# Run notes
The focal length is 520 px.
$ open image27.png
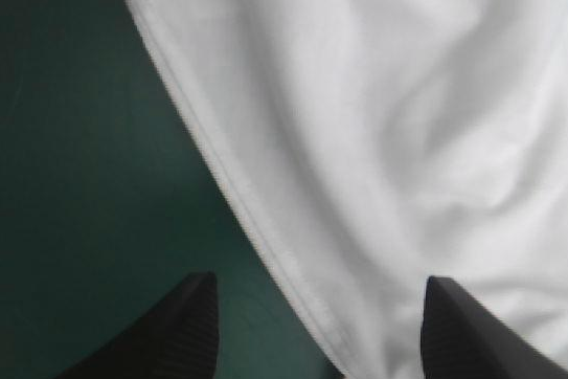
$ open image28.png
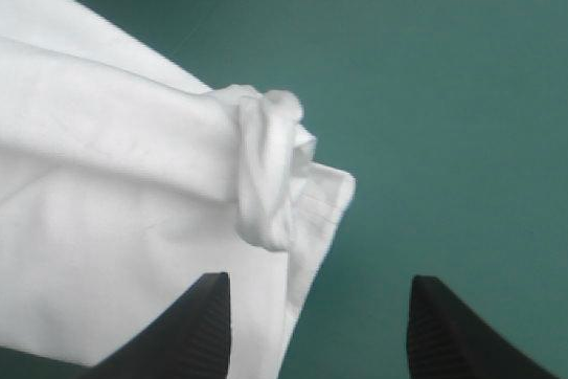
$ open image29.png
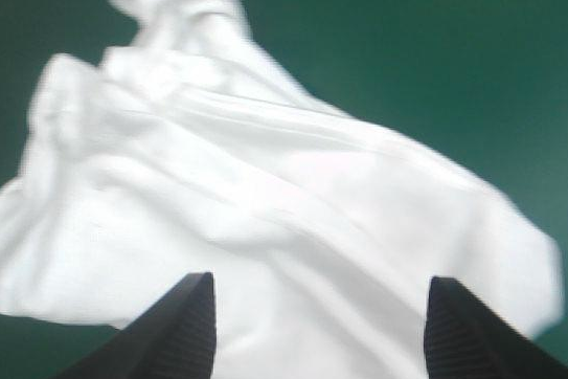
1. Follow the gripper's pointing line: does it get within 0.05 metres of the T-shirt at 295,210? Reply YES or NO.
YES
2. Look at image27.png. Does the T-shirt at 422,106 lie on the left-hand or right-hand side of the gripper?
right
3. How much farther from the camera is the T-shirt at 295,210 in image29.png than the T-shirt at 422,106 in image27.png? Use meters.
0.078
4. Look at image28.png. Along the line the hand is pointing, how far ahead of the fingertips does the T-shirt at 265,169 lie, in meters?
0.052
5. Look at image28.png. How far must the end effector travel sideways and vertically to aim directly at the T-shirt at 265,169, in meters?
left: 0.017 and up: 0.017
